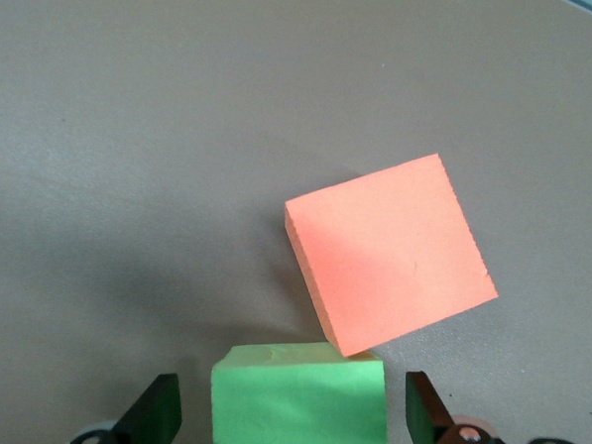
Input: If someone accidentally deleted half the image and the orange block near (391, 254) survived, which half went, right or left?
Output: left
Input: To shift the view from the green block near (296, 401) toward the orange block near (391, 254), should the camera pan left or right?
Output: right
